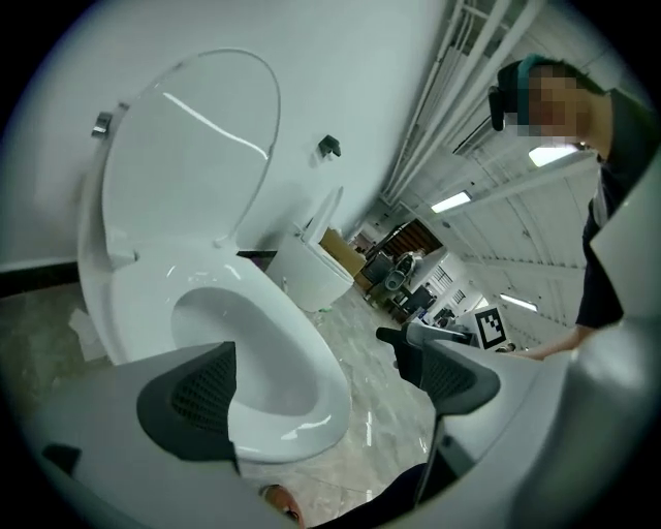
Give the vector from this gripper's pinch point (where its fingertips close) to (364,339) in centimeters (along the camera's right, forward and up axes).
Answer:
(33.1, 155.9, -76.3)

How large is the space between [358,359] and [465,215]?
11.895ft

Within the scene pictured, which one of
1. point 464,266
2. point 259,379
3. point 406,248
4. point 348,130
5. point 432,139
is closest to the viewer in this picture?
point 259,379

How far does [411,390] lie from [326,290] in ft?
4.867

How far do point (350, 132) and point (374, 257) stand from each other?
388.3 cm

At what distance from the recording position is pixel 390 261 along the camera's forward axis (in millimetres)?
4469

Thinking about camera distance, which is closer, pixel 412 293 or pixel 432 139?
pixel 432 139

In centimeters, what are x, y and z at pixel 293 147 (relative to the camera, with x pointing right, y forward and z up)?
(-22.8, 74.0, 68.2)

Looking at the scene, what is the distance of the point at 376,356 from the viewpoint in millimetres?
1509

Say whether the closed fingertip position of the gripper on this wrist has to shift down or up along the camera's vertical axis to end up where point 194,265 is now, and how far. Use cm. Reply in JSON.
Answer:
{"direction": "up", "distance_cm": 5.9}

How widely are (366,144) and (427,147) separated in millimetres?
1344

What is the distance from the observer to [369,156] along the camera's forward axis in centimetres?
169.1

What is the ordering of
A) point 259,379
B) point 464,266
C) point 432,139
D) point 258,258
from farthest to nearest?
point 464,266 → point 432,139 → point 258,258 → point 259,379

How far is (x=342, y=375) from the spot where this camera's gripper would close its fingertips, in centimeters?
26.7

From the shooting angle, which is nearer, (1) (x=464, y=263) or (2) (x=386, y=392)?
(2) (x=386, y=392)

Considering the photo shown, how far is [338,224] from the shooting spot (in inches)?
122.64

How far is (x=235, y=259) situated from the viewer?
354 millimetres

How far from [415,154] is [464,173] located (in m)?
0.926

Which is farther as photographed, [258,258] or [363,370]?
[258,258]

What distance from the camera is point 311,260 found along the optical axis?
115.3cm

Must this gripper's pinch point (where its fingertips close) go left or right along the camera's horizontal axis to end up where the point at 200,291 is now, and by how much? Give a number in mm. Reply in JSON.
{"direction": "left", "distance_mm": 274}

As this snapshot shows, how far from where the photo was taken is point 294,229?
1.135 metres

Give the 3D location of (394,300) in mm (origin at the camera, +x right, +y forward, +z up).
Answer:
(1822, 4543, -991)

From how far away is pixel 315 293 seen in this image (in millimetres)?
1220

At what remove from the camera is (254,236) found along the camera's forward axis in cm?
110.2

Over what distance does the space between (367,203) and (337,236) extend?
2.704 meters

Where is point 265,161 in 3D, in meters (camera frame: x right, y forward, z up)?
(-0.186, 0.358, 0.289)
